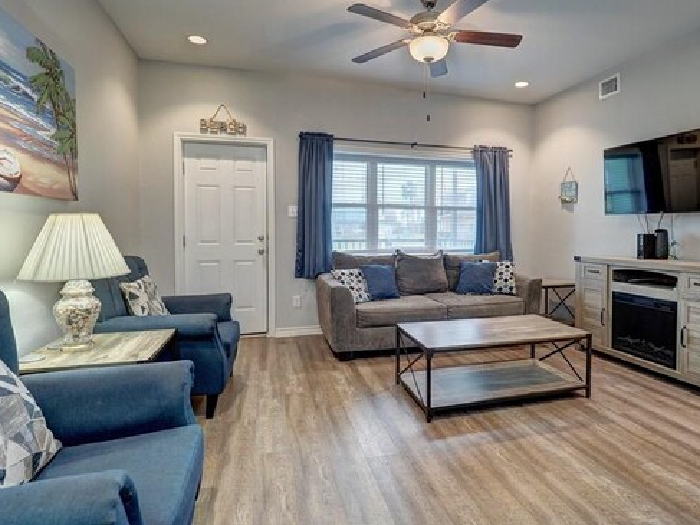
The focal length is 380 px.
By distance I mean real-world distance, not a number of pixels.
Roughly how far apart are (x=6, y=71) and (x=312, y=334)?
3.20m

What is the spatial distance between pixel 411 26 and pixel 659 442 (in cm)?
283

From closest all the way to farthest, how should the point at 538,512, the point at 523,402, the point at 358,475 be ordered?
the point at 538,512 → the point at 358,475 → the point at 523,402

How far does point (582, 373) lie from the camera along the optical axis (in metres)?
3.02

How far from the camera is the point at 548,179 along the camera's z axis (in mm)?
4534

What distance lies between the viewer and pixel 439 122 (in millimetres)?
4420

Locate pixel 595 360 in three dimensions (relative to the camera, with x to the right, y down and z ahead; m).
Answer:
(2.19, 0.86, 3.34)

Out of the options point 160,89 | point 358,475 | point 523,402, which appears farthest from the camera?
point 160,89

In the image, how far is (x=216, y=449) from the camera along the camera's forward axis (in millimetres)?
2165

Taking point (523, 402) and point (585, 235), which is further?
point (585, 235)

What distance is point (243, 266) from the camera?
13.5 ft

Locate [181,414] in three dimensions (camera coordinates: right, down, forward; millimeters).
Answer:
(-609, 552, 1499)

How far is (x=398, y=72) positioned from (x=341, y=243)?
1923mm

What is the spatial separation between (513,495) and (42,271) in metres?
2.31

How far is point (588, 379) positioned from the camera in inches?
99.7

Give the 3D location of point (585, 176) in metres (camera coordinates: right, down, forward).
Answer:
(2.60, -0.95, 3.99)

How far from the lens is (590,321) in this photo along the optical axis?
3.47 m

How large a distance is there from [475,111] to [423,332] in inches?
125

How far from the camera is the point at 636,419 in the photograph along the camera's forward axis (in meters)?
2.31

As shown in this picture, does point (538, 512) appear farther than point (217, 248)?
No

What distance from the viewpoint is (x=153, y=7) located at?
2791 mm

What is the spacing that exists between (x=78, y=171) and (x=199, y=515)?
208cm

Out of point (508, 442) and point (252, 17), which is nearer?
point (508, 442)
